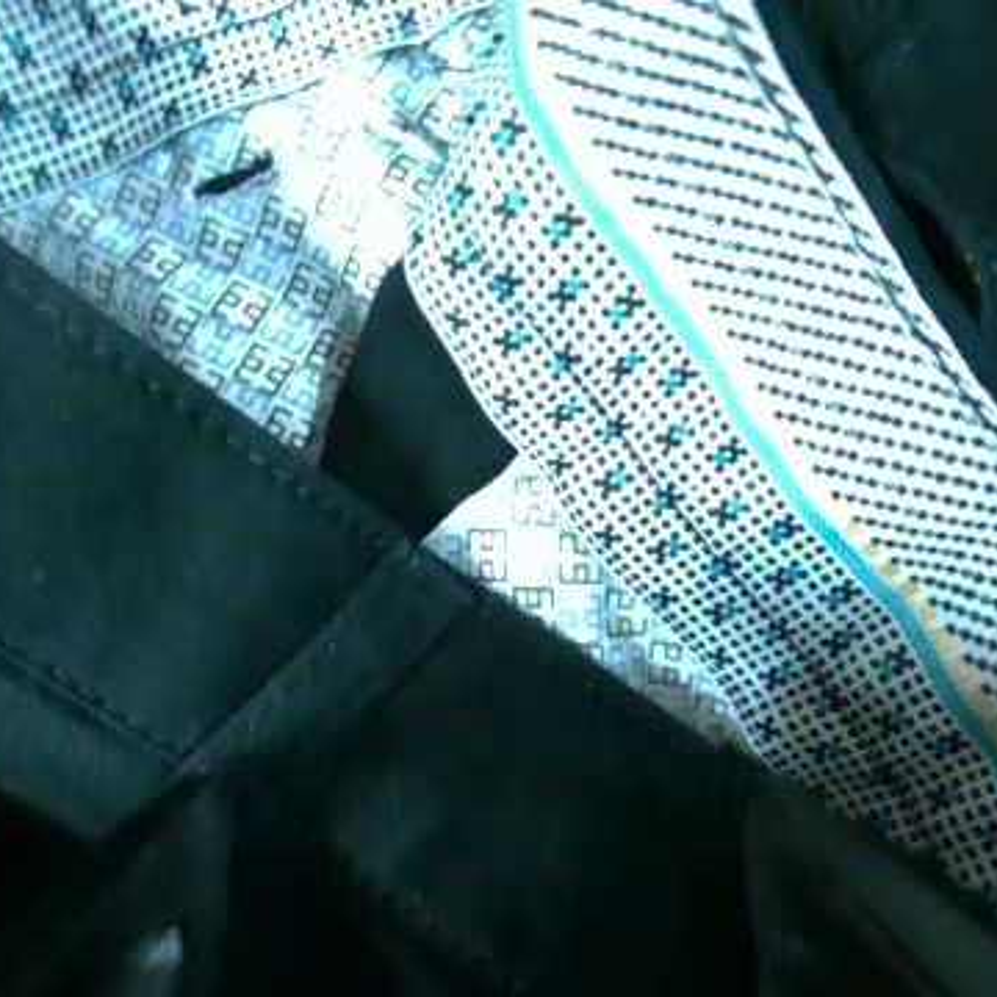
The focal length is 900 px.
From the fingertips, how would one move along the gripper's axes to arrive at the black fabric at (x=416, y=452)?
left 0.9 cm / up 2.8 cm / forward 3.4 cm

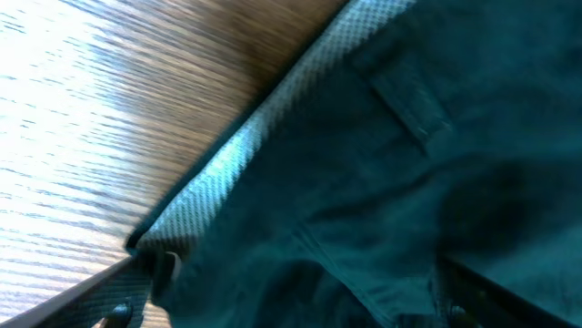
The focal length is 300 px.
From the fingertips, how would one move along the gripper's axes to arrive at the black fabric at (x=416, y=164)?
right 4.6 cm / up 2.5 cm / forward 2.6 cm

